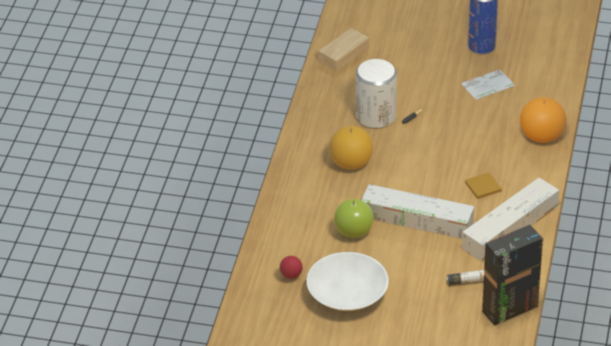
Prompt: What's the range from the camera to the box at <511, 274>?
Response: 11.9 ft

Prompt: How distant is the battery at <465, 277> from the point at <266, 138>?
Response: 5.4 ft

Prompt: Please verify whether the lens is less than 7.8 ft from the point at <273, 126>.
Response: no

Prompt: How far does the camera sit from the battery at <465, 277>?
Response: 12.3 ft

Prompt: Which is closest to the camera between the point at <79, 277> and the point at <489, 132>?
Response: the point at <489, 132>

